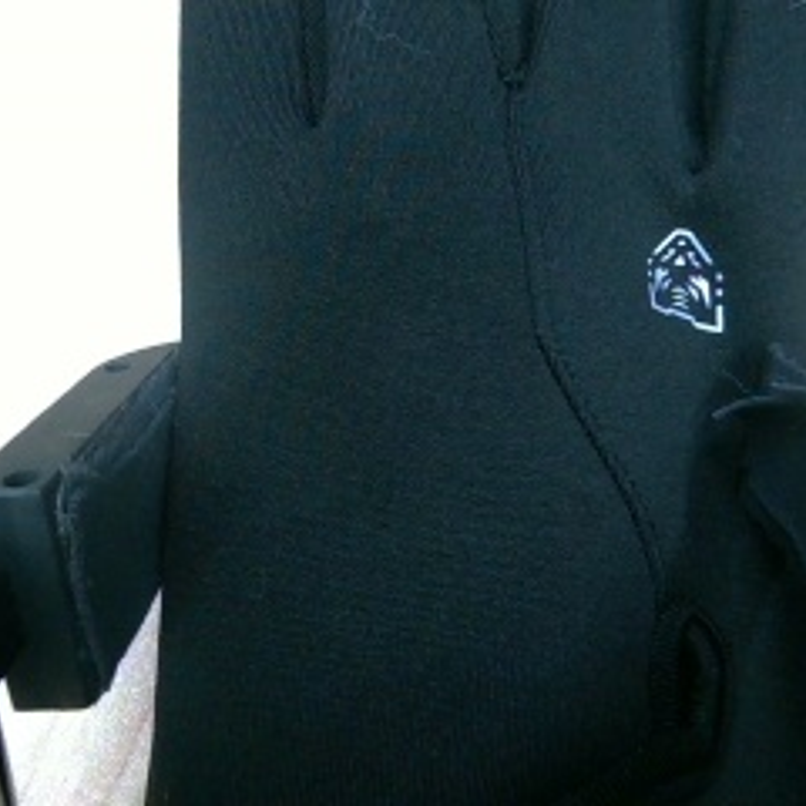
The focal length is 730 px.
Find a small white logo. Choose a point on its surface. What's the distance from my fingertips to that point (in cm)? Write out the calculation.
Where the fingertips would meet: at (488, 416), depth: about 11.2 cm
Small white logo: at (686, 283), depth: about 10.3 cm
Ahead = object depth - fingertip depth = 10.3 - 11.2 = -0.9 cm
Right of the fingertips: about 2.8 cm
Down from the fingertips: about -1.9 cm
Total distance = sqrt(ahead^2 + right^2 + down^2) = sqrt((-0.9)^2 + 2.8^2 + (-1.9)^2) = 3.5 cm
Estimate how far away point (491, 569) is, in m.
0.093
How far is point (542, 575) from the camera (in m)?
0.094
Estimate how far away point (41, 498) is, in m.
0.068
